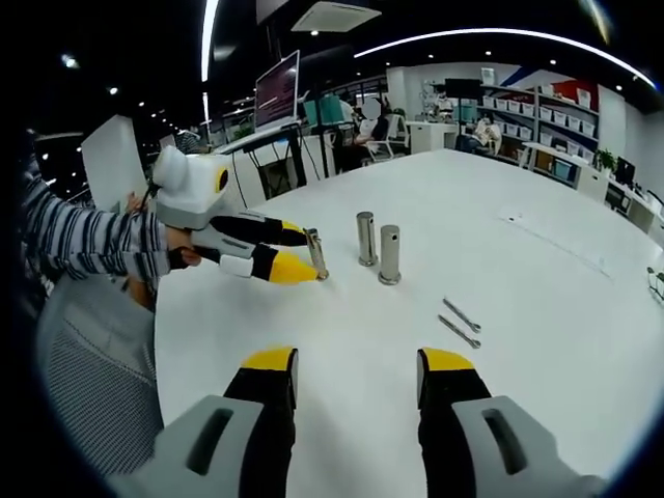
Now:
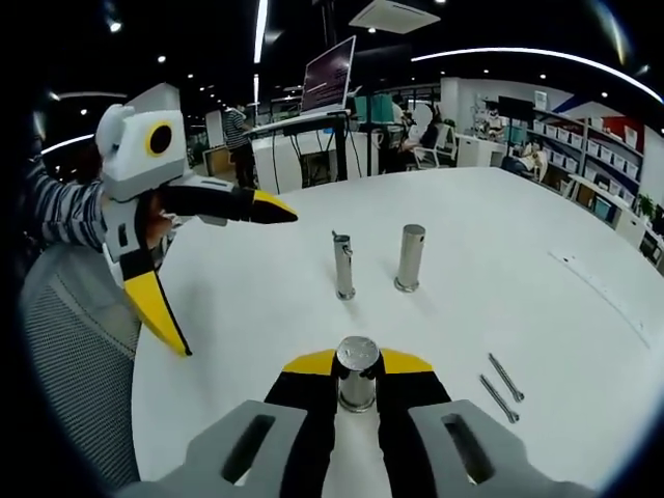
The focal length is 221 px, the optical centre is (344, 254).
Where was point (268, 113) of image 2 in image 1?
[220, 130]
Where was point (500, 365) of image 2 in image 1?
[454, 306]
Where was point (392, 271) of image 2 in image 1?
[354, 251]
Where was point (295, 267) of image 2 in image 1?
hidden
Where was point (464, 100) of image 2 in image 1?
[411, 87]
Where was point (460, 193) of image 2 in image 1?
[409, 180]
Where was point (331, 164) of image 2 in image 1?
[289, 171]
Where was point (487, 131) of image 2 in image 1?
[437, 114]
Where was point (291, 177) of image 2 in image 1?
[254, 190]
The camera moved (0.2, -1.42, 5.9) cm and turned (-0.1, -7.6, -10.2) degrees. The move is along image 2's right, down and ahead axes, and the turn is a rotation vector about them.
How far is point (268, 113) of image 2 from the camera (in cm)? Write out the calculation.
In image 1: (220, 130)
Lens distortion: too large to triangulate
Depth ≈ 381.7 cm
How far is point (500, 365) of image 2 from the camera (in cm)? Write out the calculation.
In image 1: (454, 306)
Lens distortion: too large to triangulate
Depth ≈ 12.6 cm
